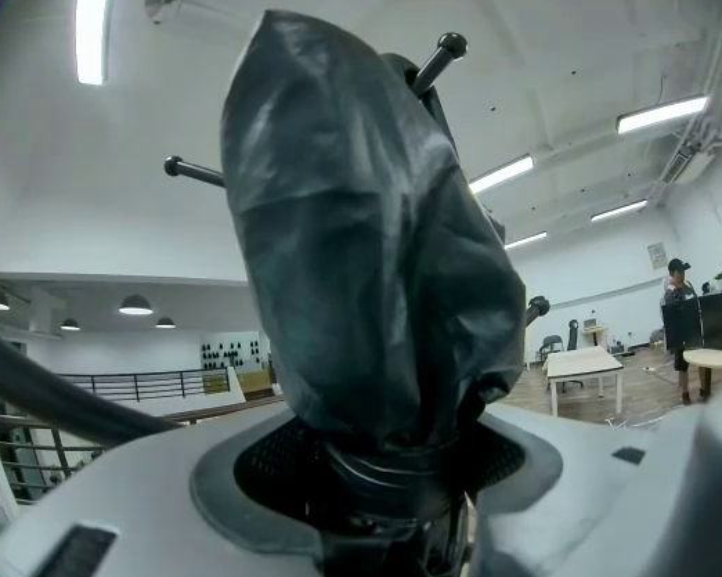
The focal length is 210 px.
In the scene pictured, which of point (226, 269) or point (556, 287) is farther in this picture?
point (556, 287)

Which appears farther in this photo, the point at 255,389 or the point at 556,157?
the point at 255,389

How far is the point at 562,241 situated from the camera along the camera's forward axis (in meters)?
3.85

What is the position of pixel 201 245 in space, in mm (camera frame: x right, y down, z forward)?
(-1631, -444, 1871)

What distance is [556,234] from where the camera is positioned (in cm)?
395.2

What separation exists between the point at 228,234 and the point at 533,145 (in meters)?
4.07

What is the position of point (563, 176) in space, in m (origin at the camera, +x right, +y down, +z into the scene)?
(3.337, -1.962, 2.341)

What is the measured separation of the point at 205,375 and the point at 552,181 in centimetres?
1119.5

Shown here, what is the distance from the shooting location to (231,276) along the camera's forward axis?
198.5cm

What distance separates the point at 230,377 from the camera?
22.635ft

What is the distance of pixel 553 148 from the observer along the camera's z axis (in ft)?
6.34

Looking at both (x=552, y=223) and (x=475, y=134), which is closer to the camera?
(x=475, y=134)

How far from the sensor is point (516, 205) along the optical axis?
10.827ft

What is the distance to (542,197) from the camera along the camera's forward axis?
2.93 meters

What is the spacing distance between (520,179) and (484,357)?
4.02m

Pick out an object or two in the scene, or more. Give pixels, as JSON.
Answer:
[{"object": "umbrella", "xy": [369, 248]}]

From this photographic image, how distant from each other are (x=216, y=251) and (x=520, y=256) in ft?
21.00

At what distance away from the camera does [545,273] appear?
164.75 inches
